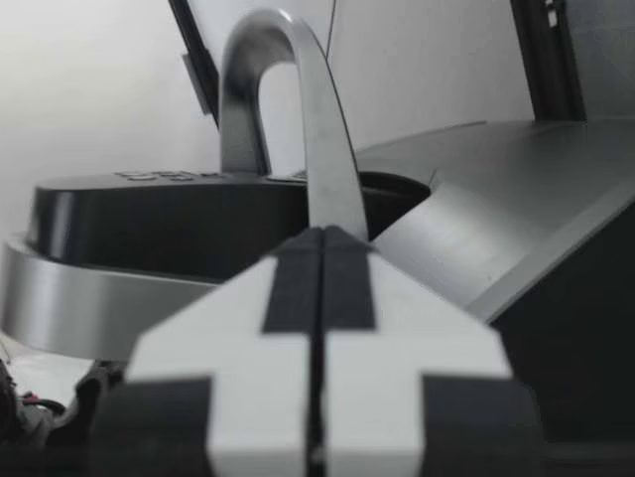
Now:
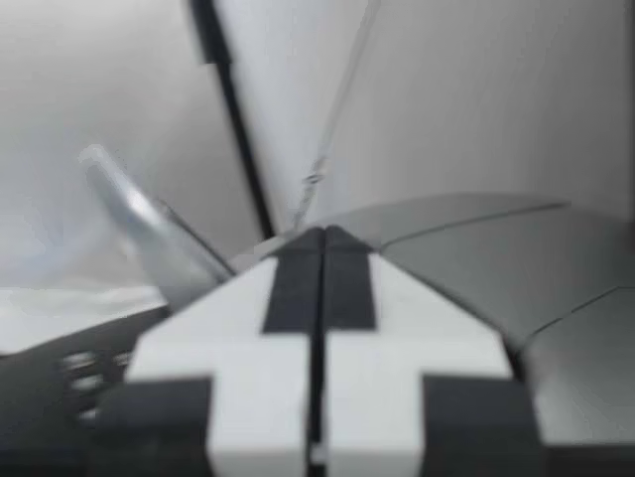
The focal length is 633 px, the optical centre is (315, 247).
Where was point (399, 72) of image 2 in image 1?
[355, 77]
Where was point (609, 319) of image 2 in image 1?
[491, 160]
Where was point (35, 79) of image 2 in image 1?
[58, 150]
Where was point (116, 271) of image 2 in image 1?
hidden
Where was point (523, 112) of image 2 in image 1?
[449, 80]
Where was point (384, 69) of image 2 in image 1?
[343, 78]
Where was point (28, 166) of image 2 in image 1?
hidden
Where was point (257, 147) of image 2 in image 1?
hidden
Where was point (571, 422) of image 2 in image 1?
[454, 203]
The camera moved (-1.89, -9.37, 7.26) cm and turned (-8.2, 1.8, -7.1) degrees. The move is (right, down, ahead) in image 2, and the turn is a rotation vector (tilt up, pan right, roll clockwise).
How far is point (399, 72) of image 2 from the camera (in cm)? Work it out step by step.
Match in image 1: (355, 77)
Lens distortion: small
With the camera's turn undone = (355, 77) rotated by (8.2, -1.8, 7.1) degrees = (364, -19)
Shift in y = -19 − 72 = -91 px
Pixels from centre = -19 − 247 = -266 px
Depth = (focal length × move down − pixels from centre × move ahead) ÷ shift = (633 × (-9.37) − (-266) × 7.26) ÷ (-91) = (-5931.21 − (-1931.16)) ÷ (-91) = -4000.05 ÷ (-91) = 44.0 cm
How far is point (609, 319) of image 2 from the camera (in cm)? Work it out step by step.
Match in image 1: (491, 160)
Lens distortion: small
With the camera's turn undone = (491, 160) rotated by (8.2, -1.8, 7.1) degrees = (490, 89)
Shift in y = 89 − 319 = -230 px
Pixels from centre = 89 − 247 = -158 px
Depth = (focal length × move down − pixels from centre × move ahead) ÷ shift = (633 × (-9.37) − (-158) × 7.26) ÷ (-230) = (-5931.21 − (-1147.08)) ÷ (-230) = -4784.13 ÷ (-230) = 20.8 cm
